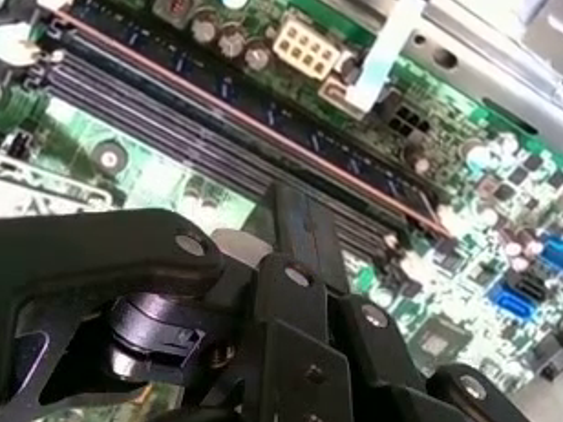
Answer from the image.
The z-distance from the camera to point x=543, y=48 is 0.234 metres.
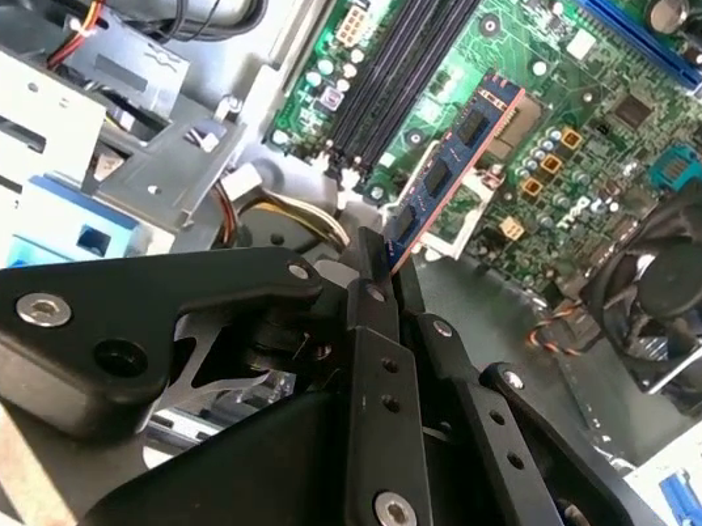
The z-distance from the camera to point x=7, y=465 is 0.068 metres.
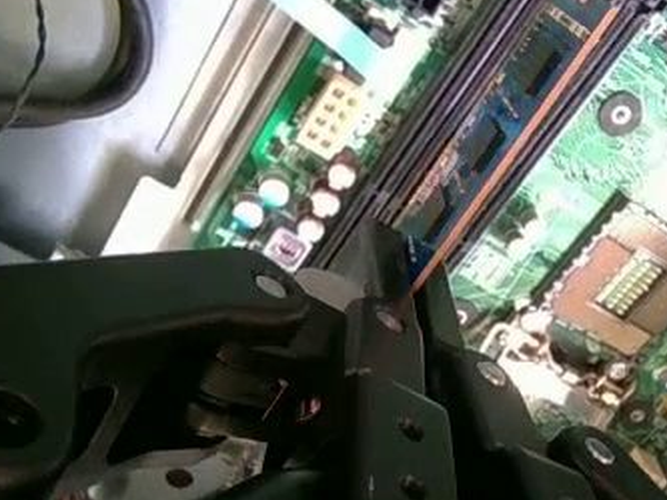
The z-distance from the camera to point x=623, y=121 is 0.215 metres.
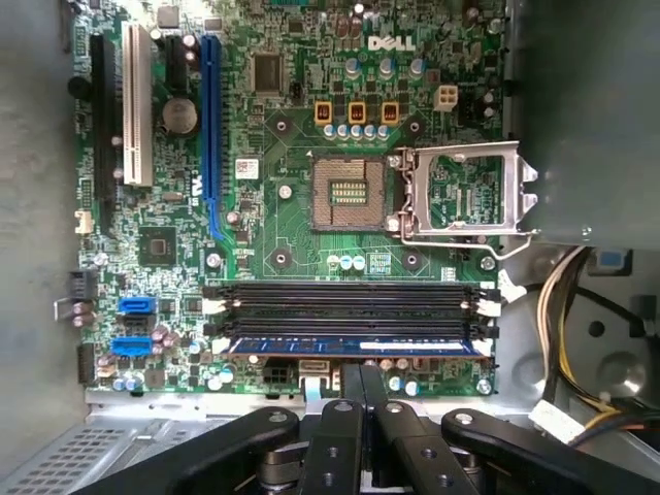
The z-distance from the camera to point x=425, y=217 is 0.227 metres.
